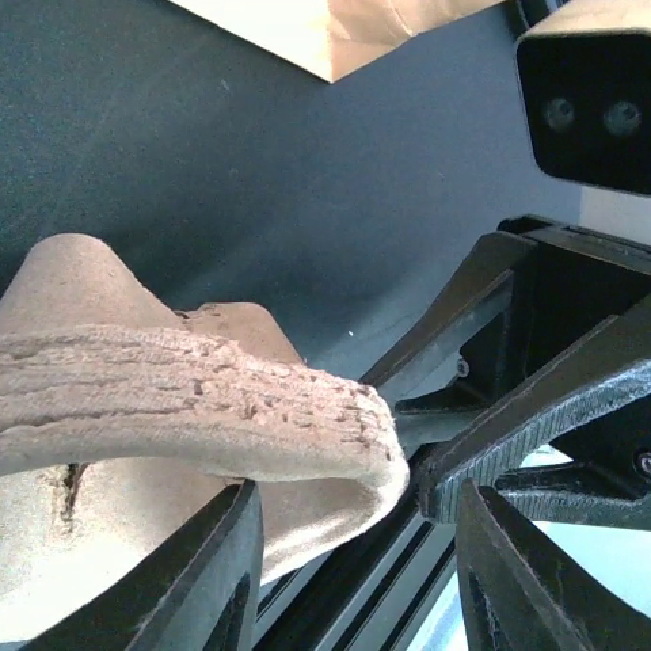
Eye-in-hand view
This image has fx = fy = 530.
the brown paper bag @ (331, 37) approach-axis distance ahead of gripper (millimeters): 165
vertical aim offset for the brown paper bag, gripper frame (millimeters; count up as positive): 85
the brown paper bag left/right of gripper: left
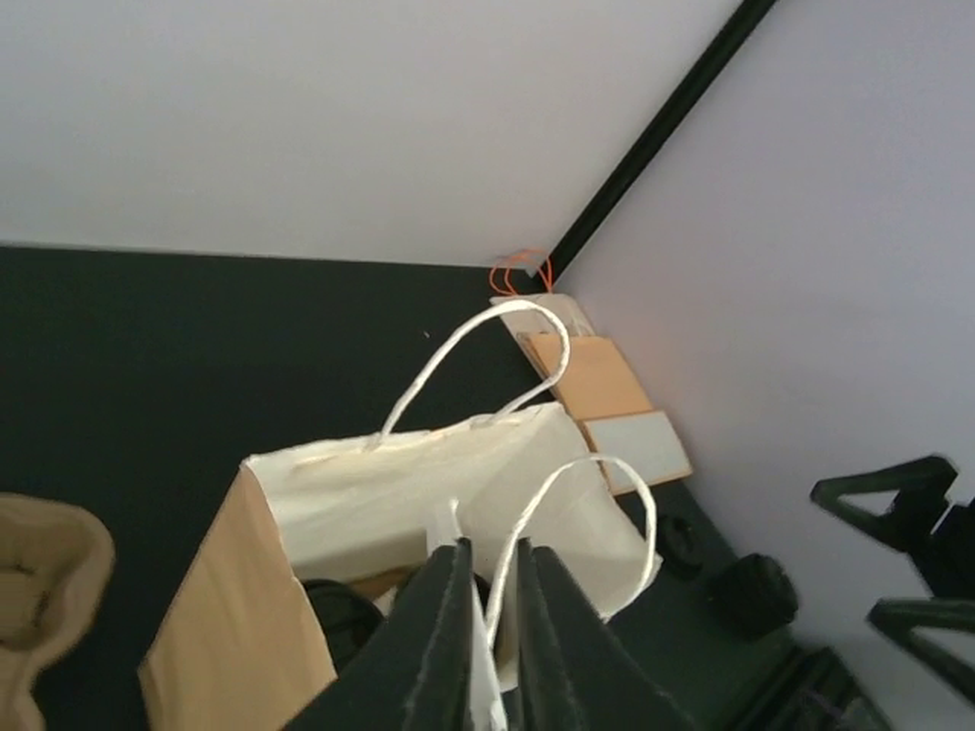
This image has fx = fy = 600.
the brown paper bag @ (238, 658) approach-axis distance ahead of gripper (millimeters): 113
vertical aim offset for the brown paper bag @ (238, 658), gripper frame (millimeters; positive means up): -165
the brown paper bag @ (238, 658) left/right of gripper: left
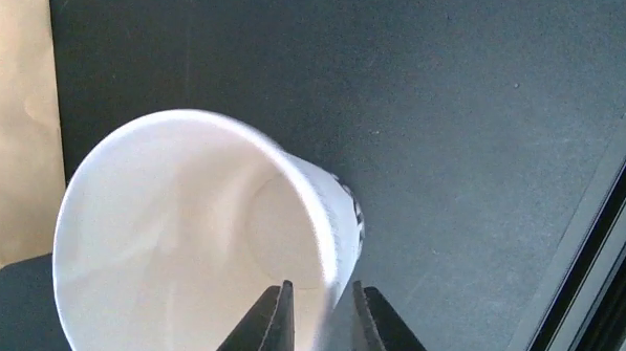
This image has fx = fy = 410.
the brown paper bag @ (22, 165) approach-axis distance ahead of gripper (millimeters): 123
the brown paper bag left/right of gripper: left
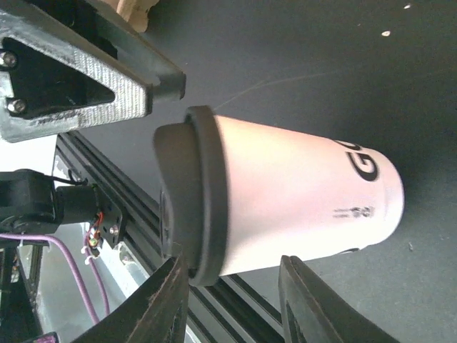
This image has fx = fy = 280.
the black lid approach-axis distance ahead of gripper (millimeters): 25
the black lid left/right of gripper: left
